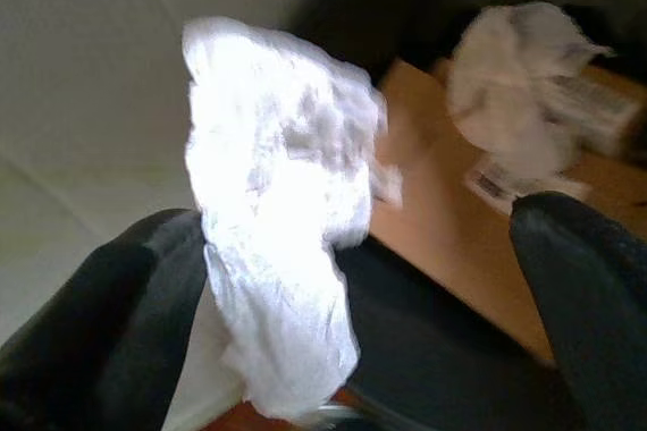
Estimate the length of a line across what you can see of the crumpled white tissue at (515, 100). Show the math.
Real size ≈ 10.0 cm
Endpoints: (496, 160), (547, 3)
Size in the image = √((547 − 496)² + (160 − 3)²) = 165 px
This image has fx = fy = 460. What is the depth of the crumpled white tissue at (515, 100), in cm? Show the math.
Distance = focal length × real size ÷ size in the image = 460 × 10.0 ÷ 165 = 27.9 cm
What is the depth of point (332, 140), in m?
0.128
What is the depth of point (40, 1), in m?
0.182
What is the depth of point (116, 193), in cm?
26.6
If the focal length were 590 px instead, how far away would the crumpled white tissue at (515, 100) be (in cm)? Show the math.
Distance = focal length × real size ÷ size in the image = 590 × 10.0 ÷ 165 = 35.8 cm
